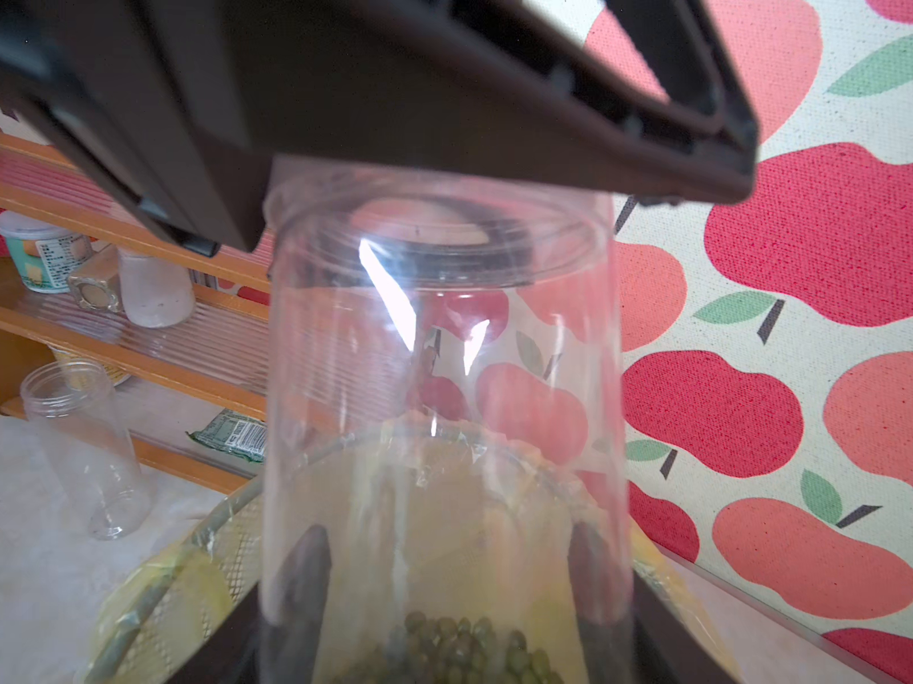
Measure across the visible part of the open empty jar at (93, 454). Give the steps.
True size ~ 18.7 cm
Edge pixels: (52, 362), (128, 533)
Size in pixels = sqrt((128 - 52)**2 + (533 - 362)**2) = 187 px
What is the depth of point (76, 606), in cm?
34.4
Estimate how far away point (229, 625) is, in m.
0.064
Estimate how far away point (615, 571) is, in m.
0.068
